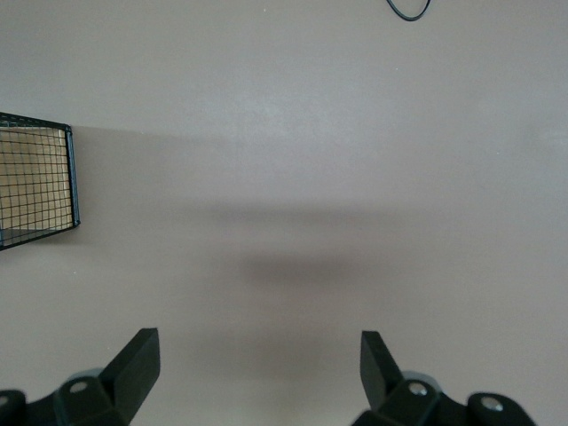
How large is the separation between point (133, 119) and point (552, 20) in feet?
2.039

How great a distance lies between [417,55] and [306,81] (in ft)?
0.540

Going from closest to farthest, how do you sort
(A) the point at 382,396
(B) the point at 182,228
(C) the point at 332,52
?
1. (A) the point at 382,396
2. (C) the point at 332,52
3. (B) the point at 182,228

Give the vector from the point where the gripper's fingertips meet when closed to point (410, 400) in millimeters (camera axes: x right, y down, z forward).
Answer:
(47, -5, -64)

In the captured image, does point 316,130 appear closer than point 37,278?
Yes

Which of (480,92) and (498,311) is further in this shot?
(498,311)

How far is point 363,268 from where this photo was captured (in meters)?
0.545

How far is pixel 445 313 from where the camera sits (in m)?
0.555

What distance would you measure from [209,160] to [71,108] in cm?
21.9

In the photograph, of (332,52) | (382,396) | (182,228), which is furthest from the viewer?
(182,228)

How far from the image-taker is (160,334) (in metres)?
0.566

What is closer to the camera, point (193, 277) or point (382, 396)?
point (382, 396)

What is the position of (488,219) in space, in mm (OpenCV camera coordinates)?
(315, 8, 530)

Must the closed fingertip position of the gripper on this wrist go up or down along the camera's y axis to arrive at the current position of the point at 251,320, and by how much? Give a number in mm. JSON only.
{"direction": "down", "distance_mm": 114}

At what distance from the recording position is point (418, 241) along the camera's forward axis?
537 mm

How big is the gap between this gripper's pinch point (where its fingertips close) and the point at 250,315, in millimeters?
412

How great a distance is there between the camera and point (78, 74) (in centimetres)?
50.3

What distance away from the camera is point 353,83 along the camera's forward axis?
1.644 ft

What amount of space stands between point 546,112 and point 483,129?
0.094 metres

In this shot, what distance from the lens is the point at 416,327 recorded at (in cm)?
55.9

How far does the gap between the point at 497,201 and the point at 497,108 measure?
13.8cm

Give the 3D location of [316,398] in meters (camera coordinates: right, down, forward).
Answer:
(0.051, 0.313, 0.581)

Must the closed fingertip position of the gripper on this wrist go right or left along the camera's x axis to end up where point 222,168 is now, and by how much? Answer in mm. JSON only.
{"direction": "left", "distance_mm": 86}

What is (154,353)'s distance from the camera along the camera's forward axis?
14.5 centimetres

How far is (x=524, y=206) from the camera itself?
527mm

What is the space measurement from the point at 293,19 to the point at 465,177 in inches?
13.63

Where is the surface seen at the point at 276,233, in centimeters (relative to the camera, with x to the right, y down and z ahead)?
(-1.5, 3.0, 53.7)
